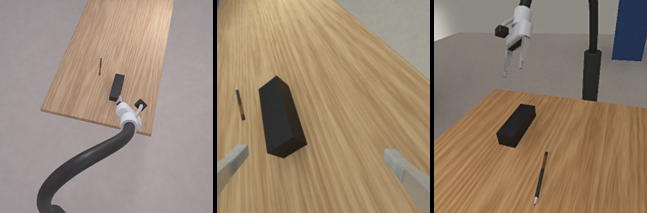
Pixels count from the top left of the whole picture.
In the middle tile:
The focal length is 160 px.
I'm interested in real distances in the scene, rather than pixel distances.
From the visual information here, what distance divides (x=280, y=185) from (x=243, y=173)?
0.313 ft

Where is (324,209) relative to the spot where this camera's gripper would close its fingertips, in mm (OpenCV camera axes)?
(7, 94, 81)

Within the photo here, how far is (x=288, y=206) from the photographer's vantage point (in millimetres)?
223

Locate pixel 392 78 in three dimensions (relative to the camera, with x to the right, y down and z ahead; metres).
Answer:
(0.097, -0.040, 0.239)

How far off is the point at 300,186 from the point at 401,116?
0.17m

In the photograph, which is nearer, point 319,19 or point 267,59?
point 319,19

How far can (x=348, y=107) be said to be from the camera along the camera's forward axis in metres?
0.25

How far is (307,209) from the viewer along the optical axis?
0.690 ft

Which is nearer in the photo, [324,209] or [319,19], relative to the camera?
[324,209]

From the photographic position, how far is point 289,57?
0.39m

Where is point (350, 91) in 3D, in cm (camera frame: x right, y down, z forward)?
(4.3, -2.4, 26.2)

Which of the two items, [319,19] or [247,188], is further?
[319,19]

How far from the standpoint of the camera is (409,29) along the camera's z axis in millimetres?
1310

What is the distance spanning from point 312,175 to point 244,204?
13.5cm

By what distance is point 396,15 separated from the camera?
143.5 centimetres

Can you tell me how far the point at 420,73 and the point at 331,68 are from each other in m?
0.14

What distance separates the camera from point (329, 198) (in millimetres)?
205

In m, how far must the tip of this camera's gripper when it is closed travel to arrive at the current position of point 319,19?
0.37

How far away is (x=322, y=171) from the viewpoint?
22.5 centimetres

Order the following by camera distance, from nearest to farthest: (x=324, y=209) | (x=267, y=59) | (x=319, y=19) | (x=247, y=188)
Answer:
(x=324, y=209) < (x=247, y=188) < (x=319, y=19) < (x=267, y=59)

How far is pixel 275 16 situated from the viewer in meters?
0.54

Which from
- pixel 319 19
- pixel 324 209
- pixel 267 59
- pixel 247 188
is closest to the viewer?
pixel 324 209

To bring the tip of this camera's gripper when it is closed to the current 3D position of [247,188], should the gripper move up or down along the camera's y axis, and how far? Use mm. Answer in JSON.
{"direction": "down", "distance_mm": 108}

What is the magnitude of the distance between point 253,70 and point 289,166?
1.030ft

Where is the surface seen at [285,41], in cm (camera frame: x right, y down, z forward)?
(-10.3, -17.6, 43.1)

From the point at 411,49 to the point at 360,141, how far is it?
1246 millimetres
